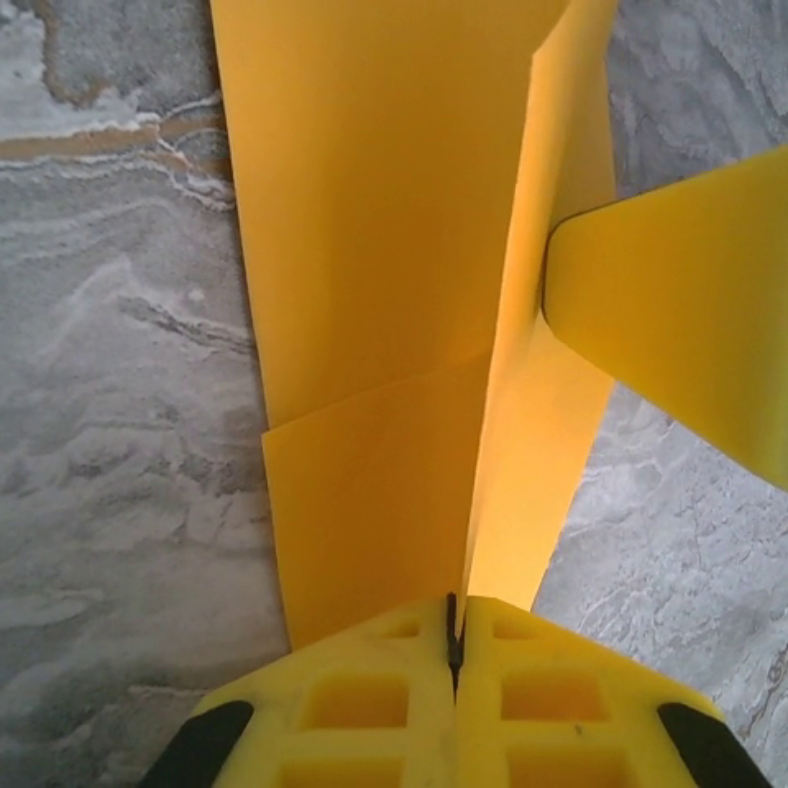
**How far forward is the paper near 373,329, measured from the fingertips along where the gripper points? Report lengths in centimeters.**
It's 2 centimeters.

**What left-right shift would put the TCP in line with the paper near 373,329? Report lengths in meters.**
Best guess: 0.01 meters left.

